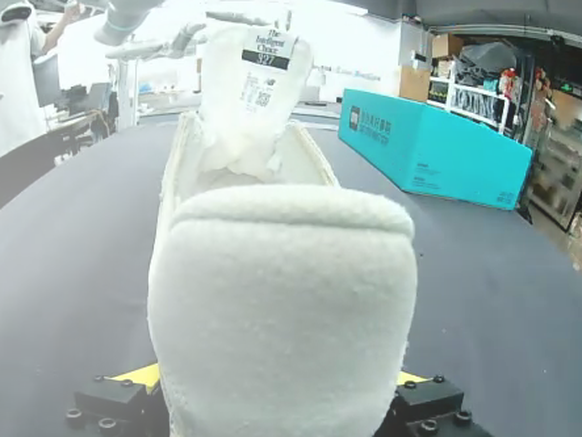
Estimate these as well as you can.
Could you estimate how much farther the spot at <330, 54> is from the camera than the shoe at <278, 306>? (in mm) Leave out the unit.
3578
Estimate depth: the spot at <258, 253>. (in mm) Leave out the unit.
52
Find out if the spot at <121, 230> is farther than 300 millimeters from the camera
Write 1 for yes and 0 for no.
0
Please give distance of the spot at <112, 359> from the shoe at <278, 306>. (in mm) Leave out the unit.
133
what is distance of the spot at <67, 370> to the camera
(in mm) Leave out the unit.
101
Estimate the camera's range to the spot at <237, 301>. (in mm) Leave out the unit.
52
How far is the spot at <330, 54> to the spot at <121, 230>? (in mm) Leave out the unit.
4297
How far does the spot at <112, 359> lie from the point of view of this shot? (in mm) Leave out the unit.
117
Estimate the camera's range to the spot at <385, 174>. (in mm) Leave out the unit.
457
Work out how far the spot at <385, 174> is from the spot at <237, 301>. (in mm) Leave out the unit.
452
